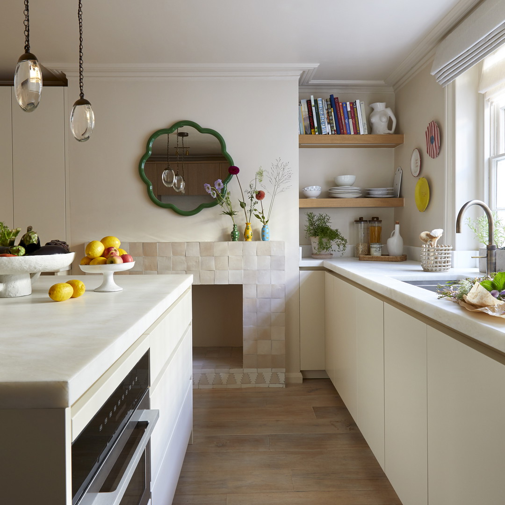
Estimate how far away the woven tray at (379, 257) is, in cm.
322.1
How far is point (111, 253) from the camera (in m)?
1.640
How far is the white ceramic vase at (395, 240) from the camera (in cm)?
326.2
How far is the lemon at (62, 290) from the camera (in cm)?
140.6
